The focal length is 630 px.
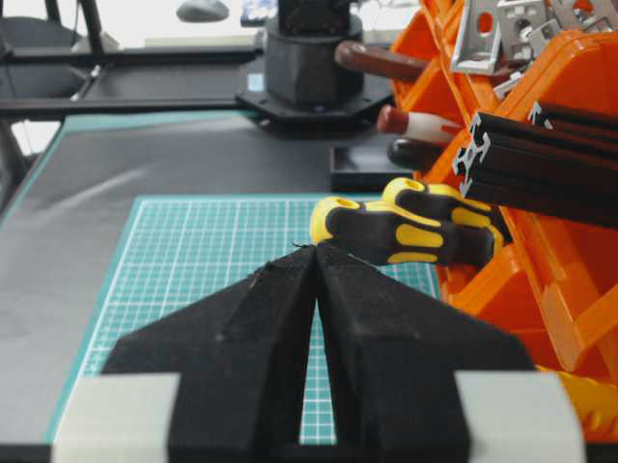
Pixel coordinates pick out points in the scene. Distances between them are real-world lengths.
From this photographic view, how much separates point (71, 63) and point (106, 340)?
1.742ft

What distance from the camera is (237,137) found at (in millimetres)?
720

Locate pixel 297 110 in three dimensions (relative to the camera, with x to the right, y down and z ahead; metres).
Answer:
(-0.009, -0.150, 0.719)

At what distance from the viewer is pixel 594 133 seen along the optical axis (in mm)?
196

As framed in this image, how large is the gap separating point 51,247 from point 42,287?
0.05 meters

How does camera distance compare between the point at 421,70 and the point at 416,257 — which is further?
the point at 421,70

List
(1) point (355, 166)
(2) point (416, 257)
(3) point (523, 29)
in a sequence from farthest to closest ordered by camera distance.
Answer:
(1) point (355, 166) > (2) point (416, 257) > (3) point (523, 29)

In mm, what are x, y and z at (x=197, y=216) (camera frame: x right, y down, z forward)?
(-106, -24, 611)

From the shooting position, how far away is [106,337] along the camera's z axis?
49.8cm

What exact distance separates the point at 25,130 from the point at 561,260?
72.1 cm

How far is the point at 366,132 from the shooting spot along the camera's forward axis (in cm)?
72.2

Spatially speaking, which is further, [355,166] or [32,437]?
[355,166]

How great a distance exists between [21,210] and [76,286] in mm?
137

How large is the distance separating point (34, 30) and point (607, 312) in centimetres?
167.9

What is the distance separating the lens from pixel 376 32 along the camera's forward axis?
99.6 cm

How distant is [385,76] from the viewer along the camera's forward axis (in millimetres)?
465

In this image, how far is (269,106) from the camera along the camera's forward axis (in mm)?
729

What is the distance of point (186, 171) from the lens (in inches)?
26.50

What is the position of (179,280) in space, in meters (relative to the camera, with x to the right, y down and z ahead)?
(-0.110, 0.034, 0.544)

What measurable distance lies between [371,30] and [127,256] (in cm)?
61.0

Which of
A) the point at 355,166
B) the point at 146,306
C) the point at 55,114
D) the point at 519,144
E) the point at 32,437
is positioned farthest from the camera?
the point at 55,114

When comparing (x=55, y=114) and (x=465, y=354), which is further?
(x=55, y=114)

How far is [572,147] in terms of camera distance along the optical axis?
0.19m
